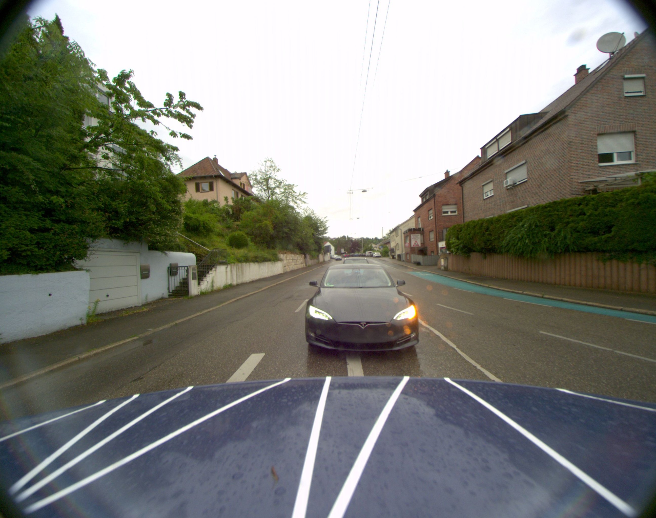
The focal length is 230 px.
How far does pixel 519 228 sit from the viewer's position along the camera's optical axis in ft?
39.3

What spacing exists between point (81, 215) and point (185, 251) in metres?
6.22

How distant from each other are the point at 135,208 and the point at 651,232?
19.0 metres

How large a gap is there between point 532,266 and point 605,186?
4.77 metres

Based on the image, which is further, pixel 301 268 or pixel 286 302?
pixel 301 268

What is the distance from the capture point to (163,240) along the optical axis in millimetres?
9031

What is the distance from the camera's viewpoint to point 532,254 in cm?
1174

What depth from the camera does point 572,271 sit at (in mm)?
10401

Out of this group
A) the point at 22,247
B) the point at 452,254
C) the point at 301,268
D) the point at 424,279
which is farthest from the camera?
the point at 301,268

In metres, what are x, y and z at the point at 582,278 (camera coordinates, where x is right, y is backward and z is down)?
(11.11, -10.11, 0.75)

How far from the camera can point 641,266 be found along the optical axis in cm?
862

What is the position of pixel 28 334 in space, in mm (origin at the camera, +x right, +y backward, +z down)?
(-6765, -5177, 1634)

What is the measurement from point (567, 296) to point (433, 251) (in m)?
22.5

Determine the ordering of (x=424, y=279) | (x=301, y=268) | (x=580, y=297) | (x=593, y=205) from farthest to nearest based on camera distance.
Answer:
(x=301, y=268)
(x=424, y=279)
(x=593, y=205)
(x=580, y=297)

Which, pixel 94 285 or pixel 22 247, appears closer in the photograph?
pixel 22 247

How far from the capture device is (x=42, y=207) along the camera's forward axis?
5351mm

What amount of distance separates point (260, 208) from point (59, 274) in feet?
65.1

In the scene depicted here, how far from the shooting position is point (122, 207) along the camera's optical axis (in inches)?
318

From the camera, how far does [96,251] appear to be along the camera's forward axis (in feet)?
25.6

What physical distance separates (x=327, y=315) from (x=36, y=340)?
274 inches

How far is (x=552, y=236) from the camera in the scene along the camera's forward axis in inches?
420

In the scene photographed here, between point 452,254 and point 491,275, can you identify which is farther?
point 452,254

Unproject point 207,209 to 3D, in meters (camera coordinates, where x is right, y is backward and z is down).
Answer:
(-13.46, -25.54, -5.82)
